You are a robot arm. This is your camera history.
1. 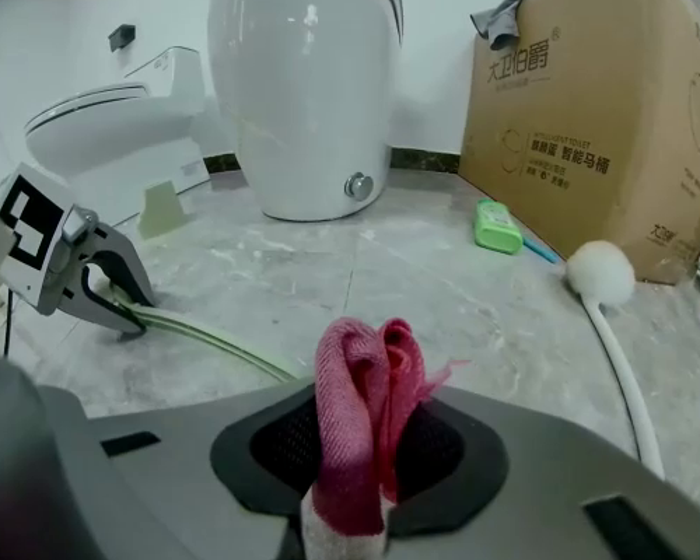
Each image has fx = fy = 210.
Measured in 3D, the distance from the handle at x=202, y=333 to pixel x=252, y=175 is 29.6 centimeters.
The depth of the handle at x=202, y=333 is 18.7 centimeters.
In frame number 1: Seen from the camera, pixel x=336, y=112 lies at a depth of 27.0 centimeters.
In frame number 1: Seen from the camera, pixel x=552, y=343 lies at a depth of 16.5 centimeters.
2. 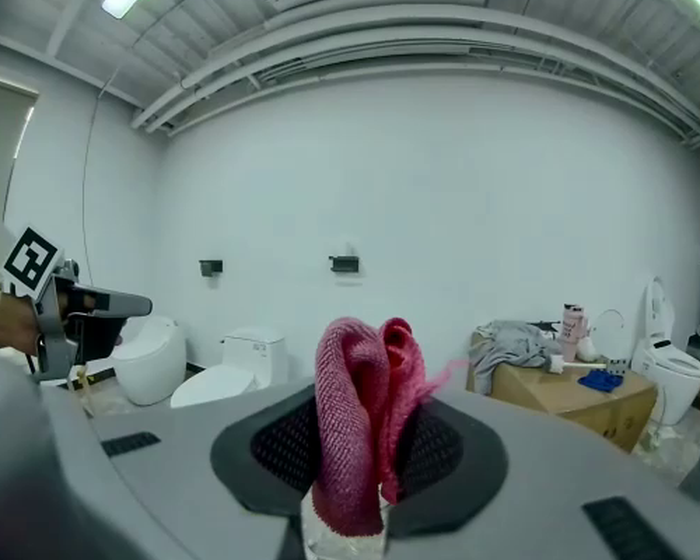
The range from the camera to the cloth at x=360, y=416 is 7.3 centimeters.
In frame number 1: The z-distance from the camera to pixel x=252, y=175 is 35.1 centimeters.
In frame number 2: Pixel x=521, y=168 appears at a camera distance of 97.0 centimeters.
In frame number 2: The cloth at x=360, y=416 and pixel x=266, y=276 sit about 147.8 centimeters from each other.
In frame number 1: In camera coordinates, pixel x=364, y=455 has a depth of 6.7 centimeters.
